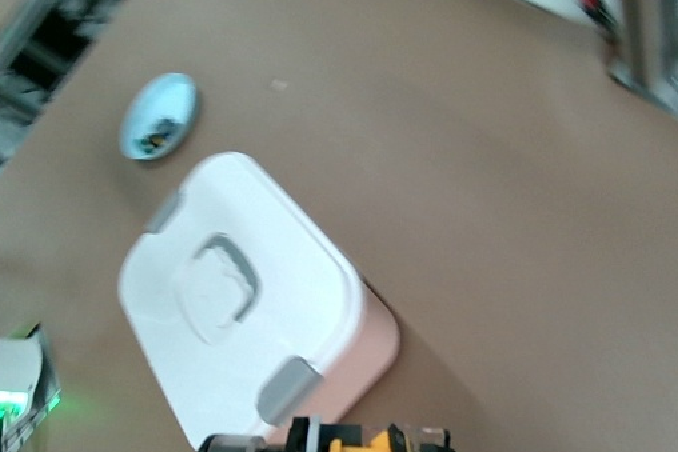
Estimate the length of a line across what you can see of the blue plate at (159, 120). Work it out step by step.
Real size ≈ 18.2 cm
Edges: (139, 159), (182, 74)
Size in pixels = √((182 − 139)² + (159 − 74)²) = 95 px
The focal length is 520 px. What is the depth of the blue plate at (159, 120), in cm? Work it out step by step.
Distance = focal length × real size ÷ size in pixels = 520 × 18.2 ÷ 95 = 99.6 cm
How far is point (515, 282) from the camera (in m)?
0.549
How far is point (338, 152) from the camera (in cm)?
73.7
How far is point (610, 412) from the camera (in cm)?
46.8
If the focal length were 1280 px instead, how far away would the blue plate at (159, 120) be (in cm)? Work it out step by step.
Distance = focal length × real size ÷ size in pixels = 1280 × 18.2 ÷ 95 = 245.2 cm
